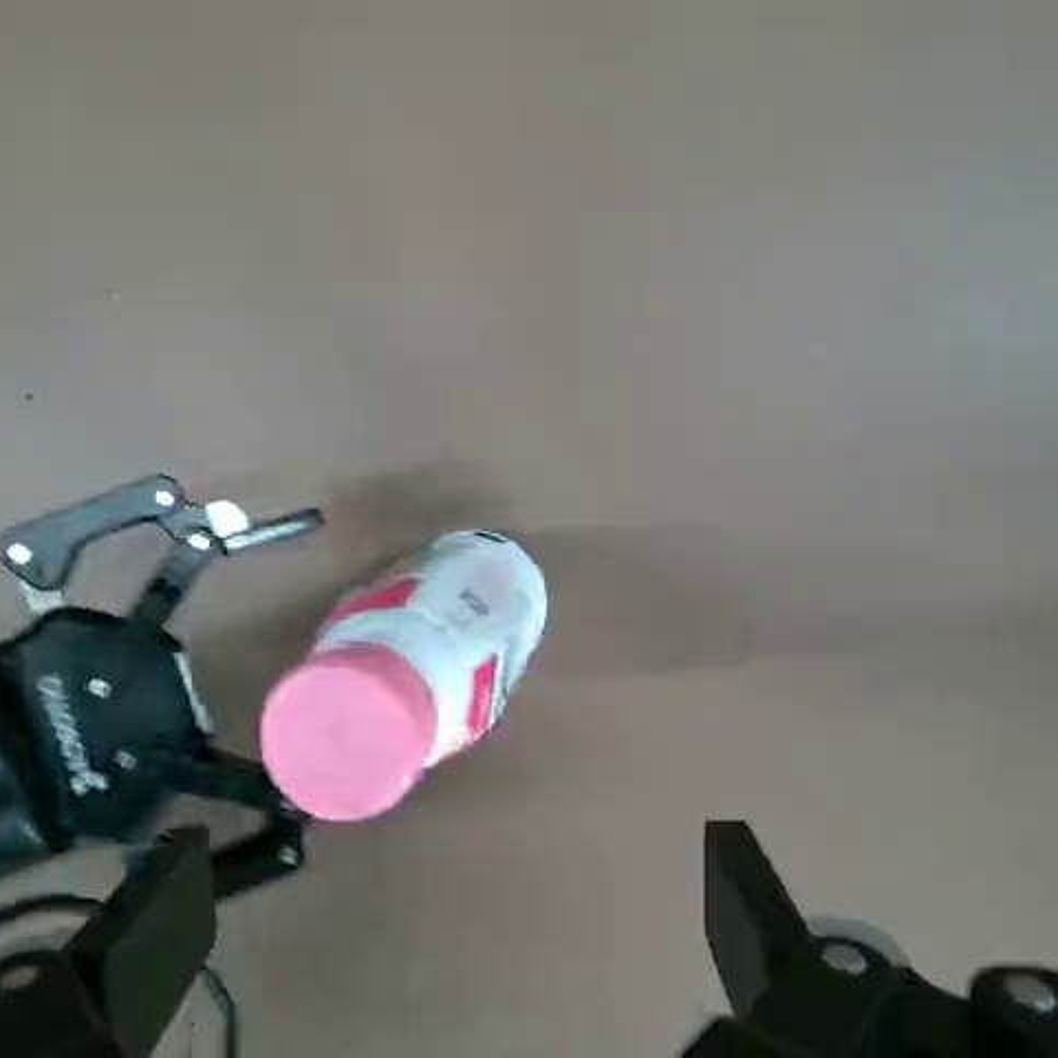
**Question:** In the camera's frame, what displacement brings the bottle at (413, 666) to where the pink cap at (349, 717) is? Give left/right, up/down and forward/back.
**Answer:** 1.3 cm left; 1.0 cm down; 1.5 cm back.

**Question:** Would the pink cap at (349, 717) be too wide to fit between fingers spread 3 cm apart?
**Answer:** Yes.

